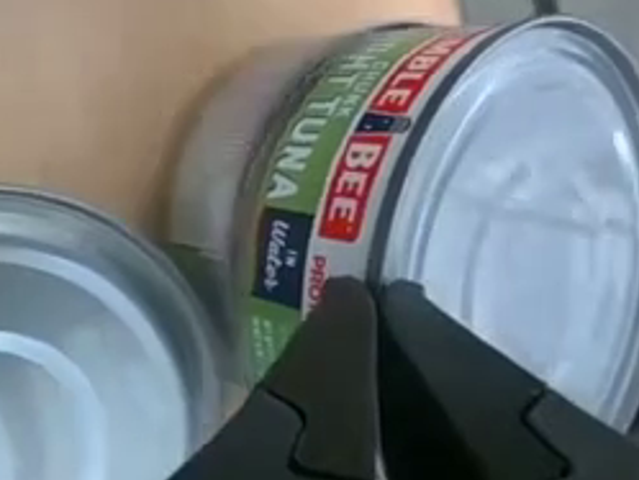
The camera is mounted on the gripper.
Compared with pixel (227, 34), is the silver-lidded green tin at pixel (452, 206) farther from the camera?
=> no
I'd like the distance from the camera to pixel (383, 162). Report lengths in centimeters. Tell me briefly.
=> Relative to the camera, pixel (383, 162) sits at a depth of 12cm.
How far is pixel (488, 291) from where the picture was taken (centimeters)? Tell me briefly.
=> The camera sees pixel (488, 291) at a depth of 13cm.
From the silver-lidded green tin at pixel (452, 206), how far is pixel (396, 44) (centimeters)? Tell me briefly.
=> The straight-line distance between the silver-lidded green tin at pixel (452, 206) and pixel (396, 44) is 3cm.
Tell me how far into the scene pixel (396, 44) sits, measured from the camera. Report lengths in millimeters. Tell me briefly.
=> The range from the camera to pixel (396, 44) is 137mm.
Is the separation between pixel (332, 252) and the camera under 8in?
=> yes
